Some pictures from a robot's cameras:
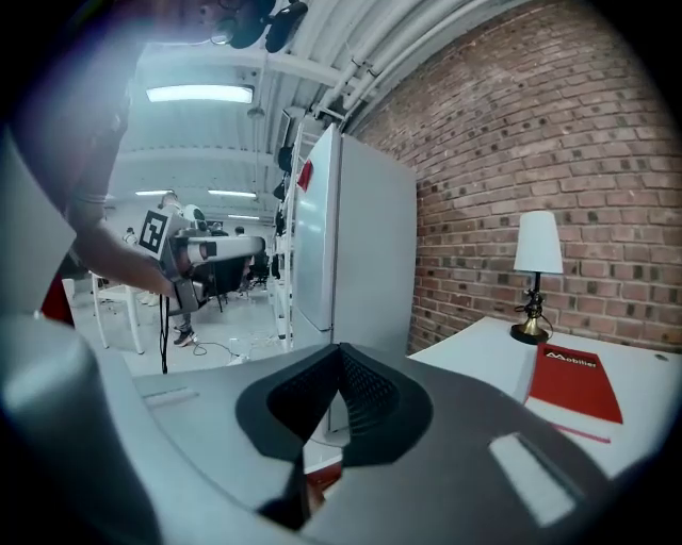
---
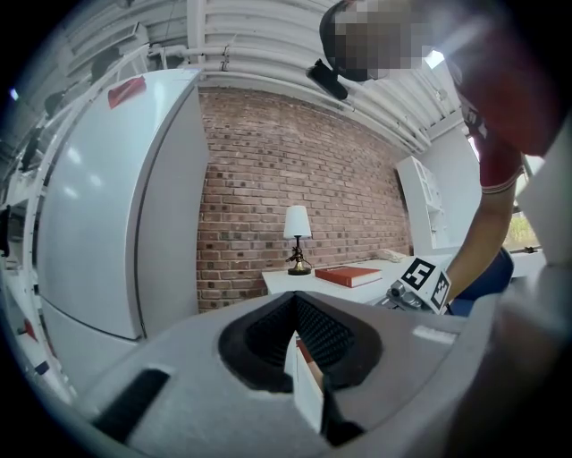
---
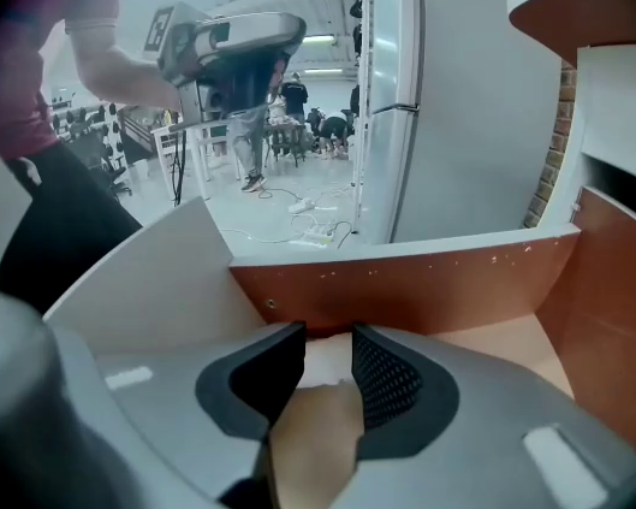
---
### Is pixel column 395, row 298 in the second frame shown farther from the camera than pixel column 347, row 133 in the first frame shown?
no

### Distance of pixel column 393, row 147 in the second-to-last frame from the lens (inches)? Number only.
66.6

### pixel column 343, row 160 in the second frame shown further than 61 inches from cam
no

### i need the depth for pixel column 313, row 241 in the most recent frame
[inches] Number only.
42.8

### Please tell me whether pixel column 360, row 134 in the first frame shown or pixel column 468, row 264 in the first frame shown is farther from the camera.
pixel column 360, row 134 in the first frame shown

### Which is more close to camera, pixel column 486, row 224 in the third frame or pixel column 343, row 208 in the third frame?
pixel column 486, row 224 in the third frame

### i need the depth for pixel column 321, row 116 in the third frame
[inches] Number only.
130.2

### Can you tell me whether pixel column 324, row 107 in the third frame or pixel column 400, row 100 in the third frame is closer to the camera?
pixel column 400, row 100 in the third frame

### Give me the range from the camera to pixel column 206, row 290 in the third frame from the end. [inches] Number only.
7.8

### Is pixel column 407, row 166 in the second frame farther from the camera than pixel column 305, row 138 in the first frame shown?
yes

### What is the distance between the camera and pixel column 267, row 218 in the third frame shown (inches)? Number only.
52.5

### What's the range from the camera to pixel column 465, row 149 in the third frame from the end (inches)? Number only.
22.8

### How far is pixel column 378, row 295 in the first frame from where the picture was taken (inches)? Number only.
28.3

